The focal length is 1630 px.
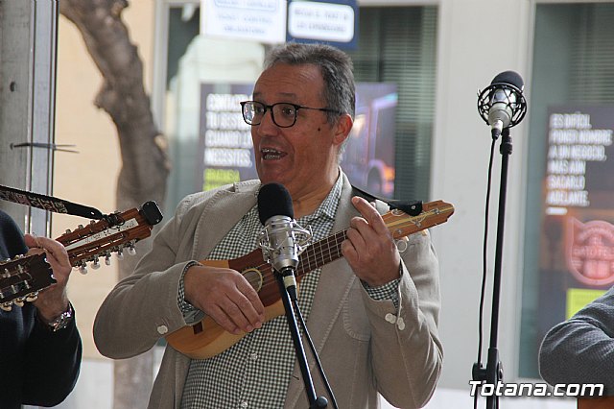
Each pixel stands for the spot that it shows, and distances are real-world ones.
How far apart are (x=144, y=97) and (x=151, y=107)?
16cm

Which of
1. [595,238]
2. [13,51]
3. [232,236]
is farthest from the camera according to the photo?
[595,238]

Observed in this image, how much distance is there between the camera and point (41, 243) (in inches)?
166

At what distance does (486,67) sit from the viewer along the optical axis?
1065 centimetres

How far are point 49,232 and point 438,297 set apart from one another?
2.09 metres

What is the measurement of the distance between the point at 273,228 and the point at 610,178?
24.8ft

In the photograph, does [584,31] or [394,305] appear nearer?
[394,305]

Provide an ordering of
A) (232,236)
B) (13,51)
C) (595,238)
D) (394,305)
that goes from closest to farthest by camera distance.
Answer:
(394,305) < (232,236) < (13,51) < (595,238)

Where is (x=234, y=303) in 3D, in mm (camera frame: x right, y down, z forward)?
(-197, 270, 4418)

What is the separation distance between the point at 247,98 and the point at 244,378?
7.03 m

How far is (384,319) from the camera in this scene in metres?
4.19

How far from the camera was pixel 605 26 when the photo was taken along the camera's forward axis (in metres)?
10.8

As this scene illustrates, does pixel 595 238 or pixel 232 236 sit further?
pixel 595 238

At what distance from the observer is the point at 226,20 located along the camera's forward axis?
30.1 feet

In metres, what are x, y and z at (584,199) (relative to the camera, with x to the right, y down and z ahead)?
(1.82, -0.03, 10.63)

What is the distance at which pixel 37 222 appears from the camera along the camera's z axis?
610 cm

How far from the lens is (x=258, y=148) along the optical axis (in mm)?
4916

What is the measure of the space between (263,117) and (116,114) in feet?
14.4

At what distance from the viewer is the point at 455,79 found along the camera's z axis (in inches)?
430

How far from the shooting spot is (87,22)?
8.84 m

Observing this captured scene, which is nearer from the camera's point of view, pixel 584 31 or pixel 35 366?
pixel 35 366

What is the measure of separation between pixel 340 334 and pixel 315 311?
0.10 meters

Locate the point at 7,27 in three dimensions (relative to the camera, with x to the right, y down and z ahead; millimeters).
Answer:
(-1097, -648, 5947)
